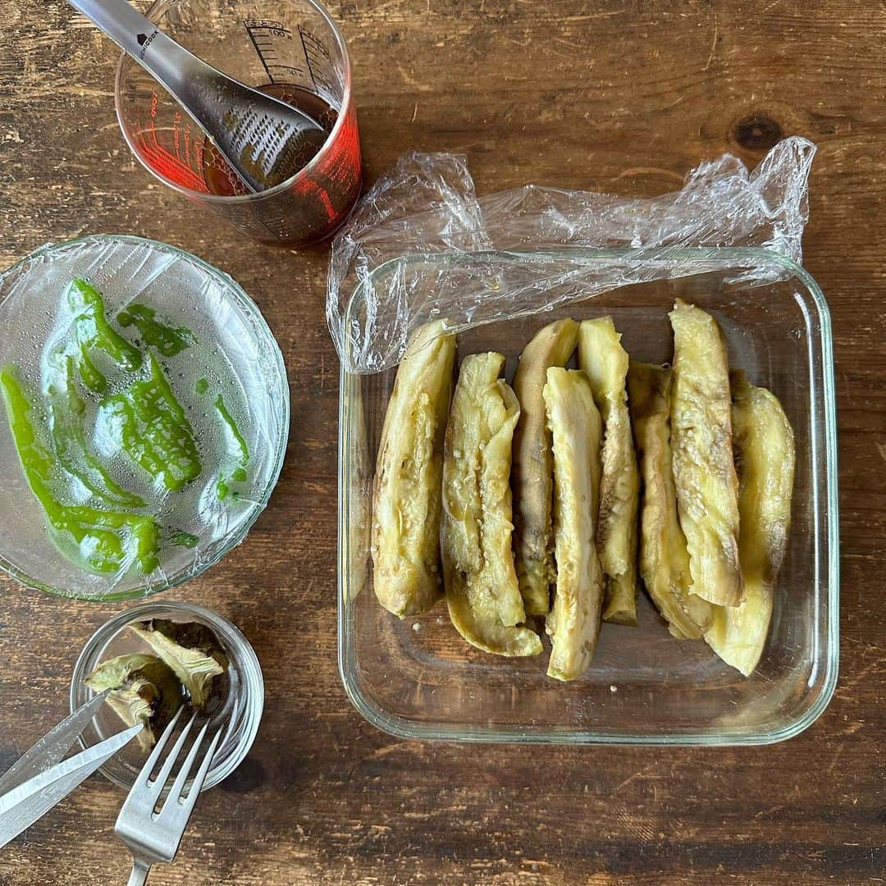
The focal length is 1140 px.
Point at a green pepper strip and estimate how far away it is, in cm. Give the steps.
Location: (79, 447)
Opposite edges: (51, 389), (112, 504)
Size in the image = √((112 − 51)² + (504 − 389)²) = 130 px
Actual size ≈ 4.8 cm
Distance = focal length × actual size ÷ size in the image = 1140 × 4.8 ÷ 130 = 42.1 cm
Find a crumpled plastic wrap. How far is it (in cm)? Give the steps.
Location: (550, 243)
Opposite edges: (330, 281), (805, 193)
Size in the image = √((805 − 330)² + (281 − 193)²) = 483 px
Actual size ≈ 18.5 cm
Distance = focal length × actual size ÷ size in the image = 1140 × 18.5 ÷ 483 = 43.7 cm
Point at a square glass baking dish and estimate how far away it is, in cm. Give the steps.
Location: (643, 655)
Opposite edges: (458, 740), (806, 276)
Size in the image = √((806 − 458)² + (740 − 276)²) = 580 px
Actual size ≈ 22.3 cm
Distance = focal length × actual size ÷ size in the image = 1140 × 22.3 ÷ 580 = 43.8 cm
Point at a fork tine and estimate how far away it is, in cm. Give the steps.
Location: (199, 778)
Opposite edges: (185, 823), (220, 729)
Size in the image = √((220 − 185)² + (823 − 729)²) = 100 px
Actual size ≈ 3.7 cm
Distance = focal length × actual size ÷ size in the image = 1140 × 3.7 ÷ 100 = 42.2 cm
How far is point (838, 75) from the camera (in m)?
0.444
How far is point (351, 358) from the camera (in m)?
0.429
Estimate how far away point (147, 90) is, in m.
0.423
